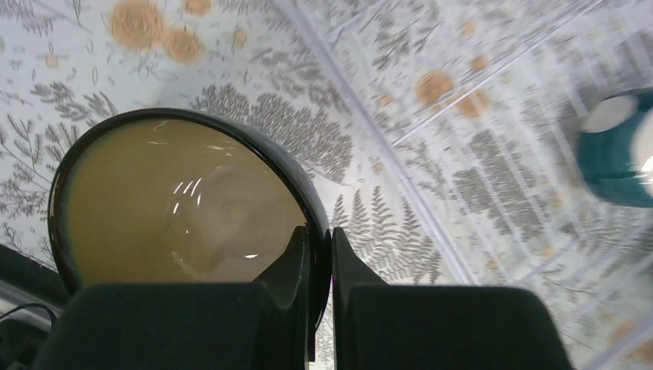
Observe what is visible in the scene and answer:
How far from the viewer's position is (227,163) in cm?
16.3

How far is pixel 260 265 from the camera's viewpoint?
17.4 cm

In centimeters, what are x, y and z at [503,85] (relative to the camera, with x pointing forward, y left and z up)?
(33.4, -17.9, 10.4)

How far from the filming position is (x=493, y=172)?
1.118ft

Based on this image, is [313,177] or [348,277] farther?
[313,177]

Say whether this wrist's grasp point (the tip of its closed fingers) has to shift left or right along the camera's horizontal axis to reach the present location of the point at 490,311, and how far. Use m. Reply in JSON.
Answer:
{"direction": "right", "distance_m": 0.018}

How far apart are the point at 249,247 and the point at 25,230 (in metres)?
0.253

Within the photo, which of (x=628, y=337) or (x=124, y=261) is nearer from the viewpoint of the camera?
(x=124, y=261)

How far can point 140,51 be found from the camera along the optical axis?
288 mm

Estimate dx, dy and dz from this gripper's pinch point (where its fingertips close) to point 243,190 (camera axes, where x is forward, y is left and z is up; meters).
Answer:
(0.017, 0.040, 0.018)

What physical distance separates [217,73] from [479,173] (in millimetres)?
273

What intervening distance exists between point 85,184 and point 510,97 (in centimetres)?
36.2

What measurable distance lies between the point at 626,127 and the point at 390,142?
0.199 m

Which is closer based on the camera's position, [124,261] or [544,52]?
[124,261]

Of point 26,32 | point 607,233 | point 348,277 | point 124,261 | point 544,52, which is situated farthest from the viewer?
point 607,233

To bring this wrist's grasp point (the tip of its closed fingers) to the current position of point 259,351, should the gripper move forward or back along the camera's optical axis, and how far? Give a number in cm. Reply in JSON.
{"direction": "back", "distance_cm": 11.2}

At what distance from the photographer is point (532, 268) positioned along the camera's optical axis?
1.170 ft

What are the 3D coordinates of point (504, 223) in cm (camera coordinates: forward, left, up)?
(34.8, -18.7, -3.7)

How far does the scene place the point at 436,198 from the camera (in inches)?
13.20

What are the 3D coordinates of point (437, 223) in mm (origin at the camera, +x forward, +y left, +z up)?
(338, -112, -36)

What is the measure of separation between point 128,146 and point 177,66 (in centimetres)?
17.4

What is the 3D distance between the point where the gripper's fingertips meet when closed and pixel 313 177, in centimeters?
17.1

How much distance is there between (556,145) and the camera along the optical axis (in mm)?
347

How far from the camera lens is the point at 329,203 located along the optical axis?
322mm

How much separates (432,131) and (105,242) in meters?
0.283

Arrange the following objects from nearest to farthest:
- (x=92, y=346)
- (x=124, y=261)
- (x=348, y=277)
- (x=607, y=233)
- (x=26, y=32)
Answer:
(x=92, y=346) < (x=348, y=277) < (x=124, y=261) < (x=26, y=32) < (x=607, y=233)

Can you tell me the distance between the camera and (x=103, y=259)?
0.525 feet
